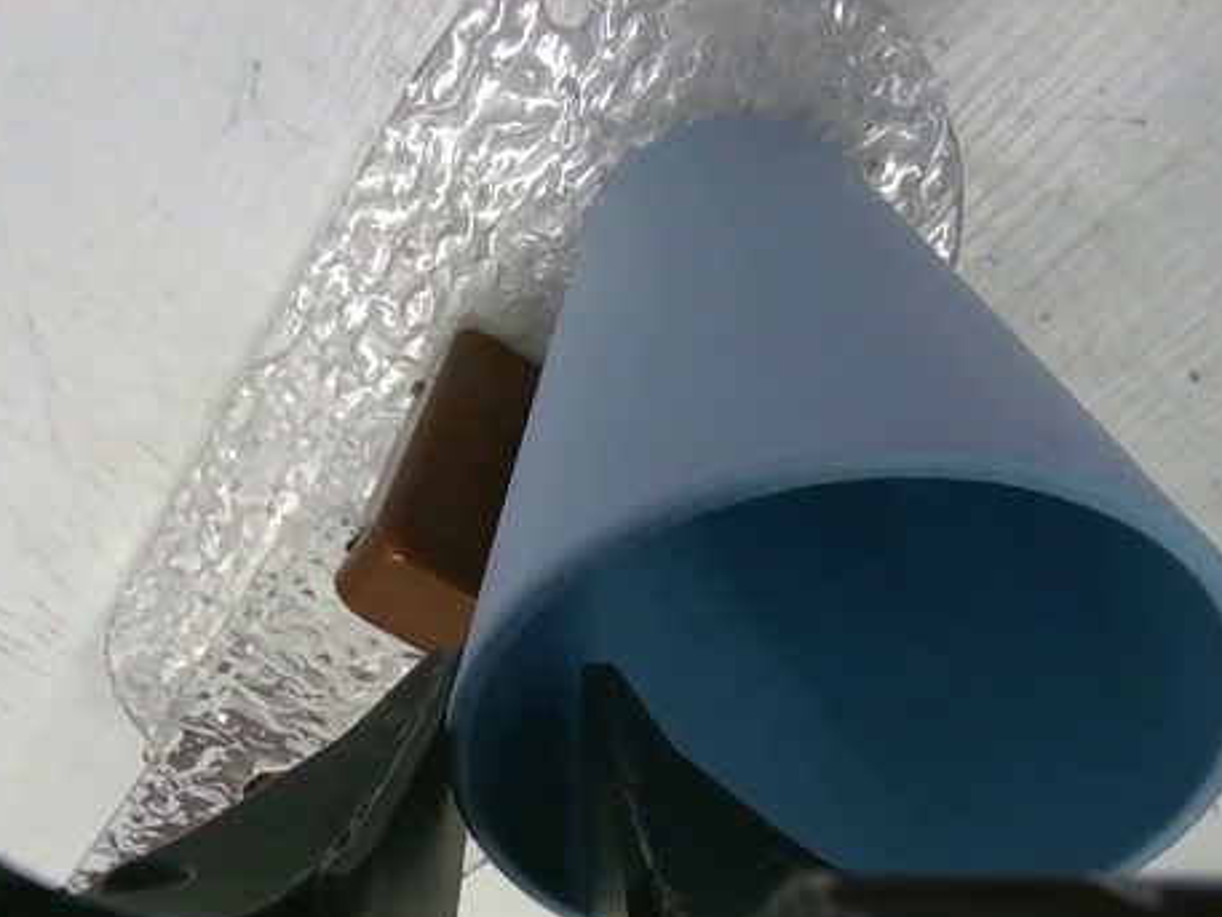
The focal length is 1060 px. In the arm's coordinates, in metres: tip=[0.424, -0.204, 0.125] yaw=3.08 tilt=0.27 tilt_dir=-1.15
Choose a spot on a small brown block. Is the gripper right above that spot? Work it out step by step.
Small brown block: at (434, 509)
Going straight down, the gripper lands at: (523, 680)
Offset right in the picture ≈ -0.023 m
Offset up in the picture ≈ 0.001 m
Picture right, in the arm's axes = (cos(yaw), sin(yaw)) = (cos(3.08), sin(3.08)) = (-0.998, 0.062)
Picture up, in the arm's axes = (-sin(yaw), cos(yaw)) = (-0.062, -0.998)
Move = offset right × picture right + offset up × picture up = -0.023 × (-0.998, 0.062) + 0.001 × (-0.062, -0.998) = (0.023, -0.002) m
New position = tip + move = (0.424, -0.204) + (0.023, -0.002) = (0.447, -0.206) m
Distance to move = √(0.023² + (-0.002)²) = 0.023 m
Lined up (within 0.02 m)? 0.023 ≥ 0.02, so no
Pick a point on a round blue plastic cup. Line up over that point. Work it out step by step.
Round blue plastic cup: at (859, 522)
Going straight down, the gripper lands at: (523, 680)
Offset right in the picture ≈ 0.051 m
Offset up in the picture ≈ -0.002 m
Picture right, in the arm's axes = (cos(yaw), sin(yaw)) = (cos(3.08), sin(3.08)) = (-0.998, 0.062)
Picture up, in the arm's axes = (-sin(yaw), cos(yaw)) = (-0.062, -0.998)
Move = offset right × picture right + offset up × picture up = 0.051 × (-0.998, 0.062) + (-0.002) × (-0.062, -0.998) = (-0.051, 0.005) m
New position = tip + move = (0.424, -0.204) + (-0.051, 0.005) = (0.373, -0.199) m
Distance to move = √((-0.051)² + 0.005²) = 0.051 m
Lined up to begin with (within 0.02 m)? 0.051 ≥ 0.02, so no
